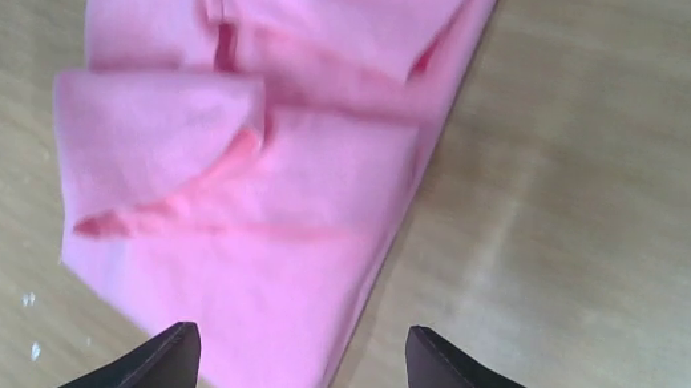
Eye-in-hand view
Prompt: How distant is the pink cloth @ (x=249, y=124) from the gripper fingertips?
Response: 10.5cm.

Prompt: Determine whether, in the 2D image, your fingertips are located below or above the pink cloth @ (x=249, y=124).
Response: Below.

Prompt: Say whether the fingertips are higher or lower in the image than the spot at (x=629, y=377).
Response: Higher.

